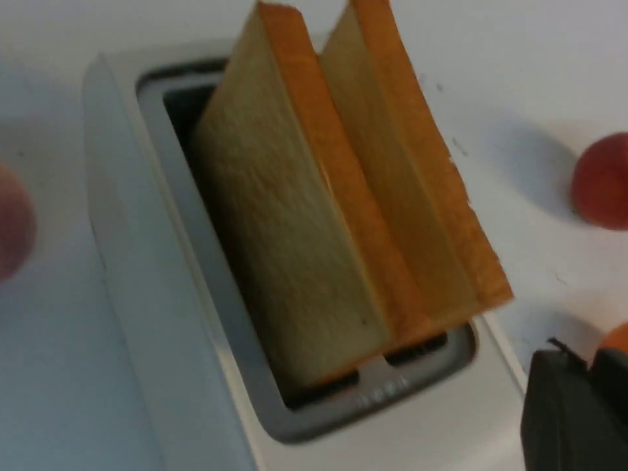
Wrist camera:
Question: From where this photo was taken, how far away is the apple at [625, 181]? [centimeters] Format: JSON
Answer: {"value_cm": 44.7}

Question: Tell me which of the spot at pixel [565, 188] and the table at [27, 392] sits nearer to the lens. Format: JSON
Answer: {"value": "table at [27, 392]"}

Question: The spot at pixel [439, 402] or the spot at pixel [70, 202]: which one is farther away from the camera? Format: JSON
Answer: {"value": "spot at pixel [70, 202]"}

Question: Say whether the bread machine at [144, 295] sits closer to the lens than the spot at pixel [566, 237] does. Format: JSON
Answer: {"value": true}

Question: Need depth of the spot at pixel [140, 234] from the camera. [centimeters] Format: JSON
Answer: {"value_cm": 24.3}

